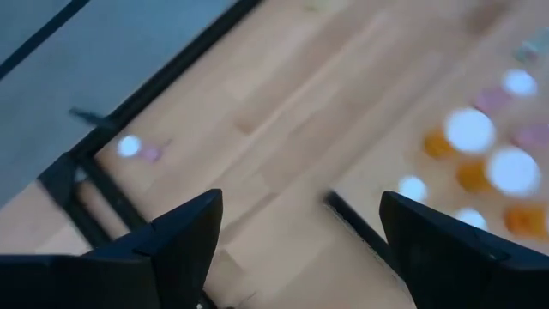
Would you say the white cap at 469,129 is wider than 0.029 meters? Yes
